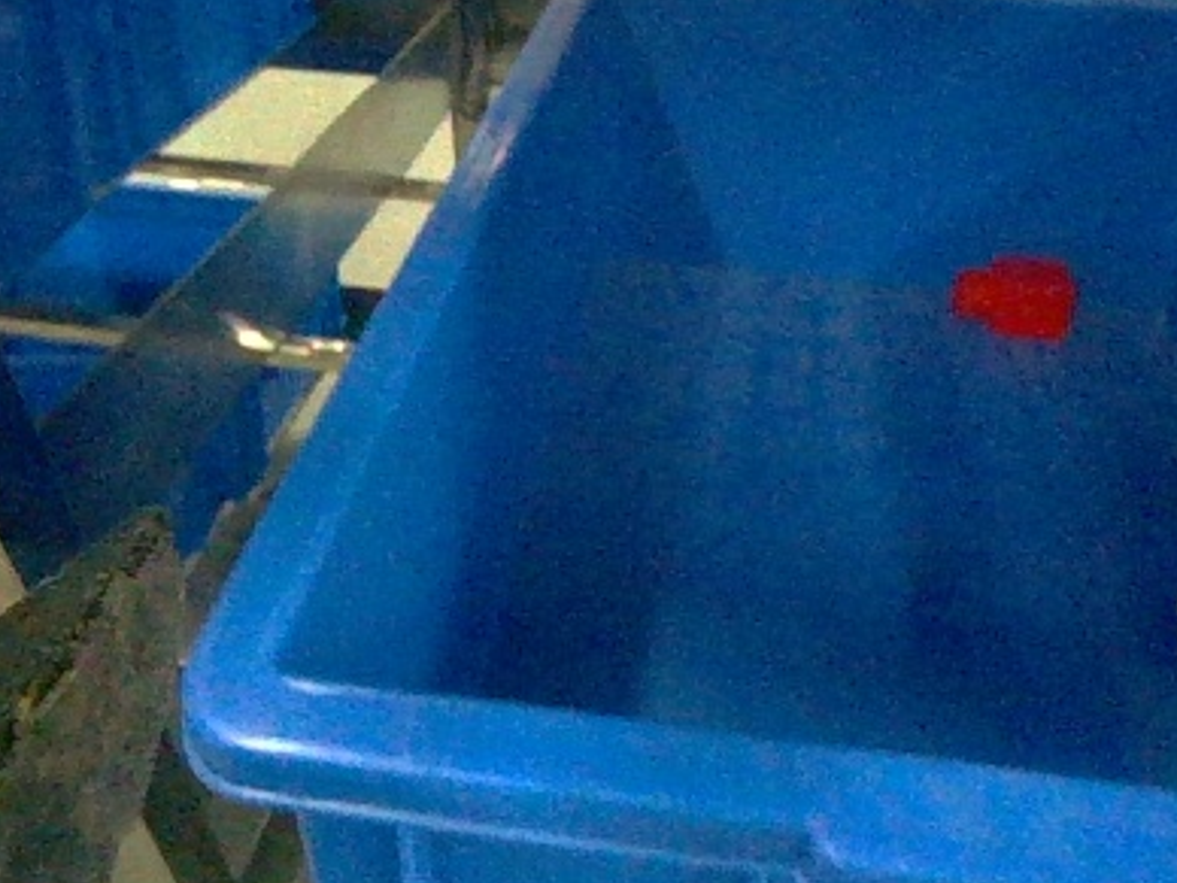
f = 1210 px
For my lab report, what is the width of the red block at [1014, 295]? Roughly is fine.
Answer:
About 4 cm, judging by the image.
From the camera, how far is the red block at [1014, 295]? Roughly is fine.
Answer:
Somewhere near 64 cm.
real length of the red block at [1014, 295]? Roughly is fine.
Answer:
I'd guess 6 cm.
